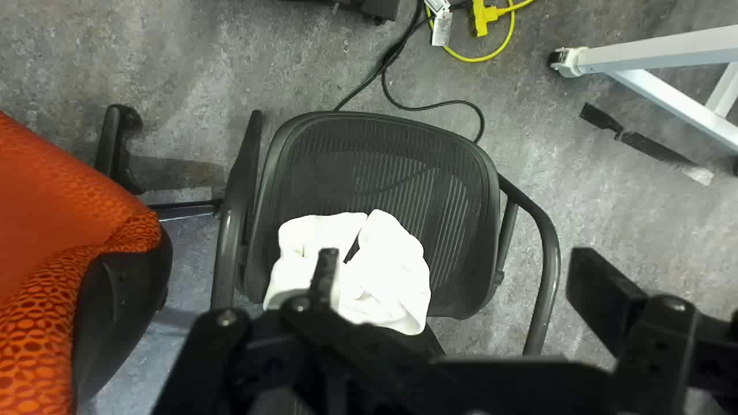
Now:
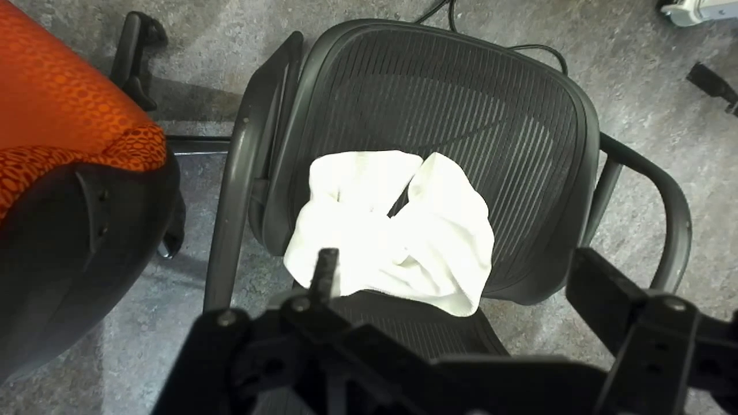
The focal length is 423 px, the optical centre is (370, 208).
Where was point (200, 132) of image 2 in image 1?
[177, 198]
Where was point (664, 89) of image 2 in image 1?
[563, 126]
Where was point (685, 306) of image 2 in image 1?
on the gripper
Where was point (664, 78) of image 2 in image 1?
[562, 118]
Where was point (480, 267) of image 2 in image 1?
[422, 294]
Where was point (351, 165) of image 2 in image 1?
[311, 226]
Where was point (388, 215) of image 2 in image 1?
[344, 261]
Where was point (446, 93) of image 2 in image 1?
[380, 162]
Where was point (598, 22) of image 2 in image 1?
[503, 79]
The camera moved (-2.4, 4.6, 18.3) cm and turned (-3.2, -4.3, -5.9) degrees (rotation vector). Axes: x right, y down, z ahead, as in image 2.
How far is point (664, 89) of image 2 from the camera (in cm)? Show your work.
Same point in image 1: (563, 126)
Lens distortion: small
Corrected for the turn = (563, 126) rotated by (3.2, 4.3, 5.9) degrees = (614, 121)
Parallax in x = 614 - 664 = -50 px
Pixels from centre = 614 - 370 = 244 px
Depth = (focal length * move right - pixels from centre * move ahead) / parallax = (423 * (-2.4) - 244 * 18.3) / (-50) = (-1015.2 - 4465.2) / (-50) = -5480.4 / (-50) = 109.6 cm
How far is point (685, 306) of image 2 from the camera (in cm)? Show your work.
Same point in image 1: it moves with the camera, so can't triangulate
Depth by eye ≈ 11.3 cm
